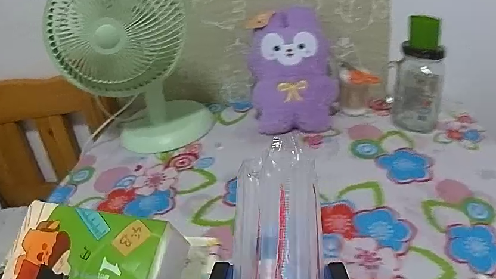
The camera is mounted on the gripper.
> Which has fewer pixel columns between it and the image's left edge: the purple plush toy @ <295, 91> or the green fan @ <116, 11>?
The green fan
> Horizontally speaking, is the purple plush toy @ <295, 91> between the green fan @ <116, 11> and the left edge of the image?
No
